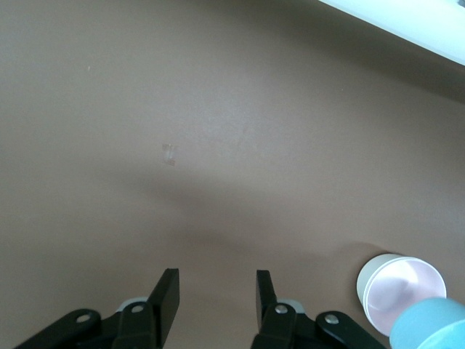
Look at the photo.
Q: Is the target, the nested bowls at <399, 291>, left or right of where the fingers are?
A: right
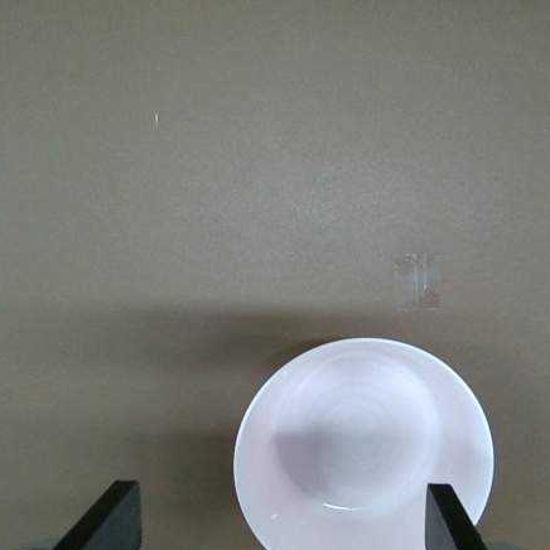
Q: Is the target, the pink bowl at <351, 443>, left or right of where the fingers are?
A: right
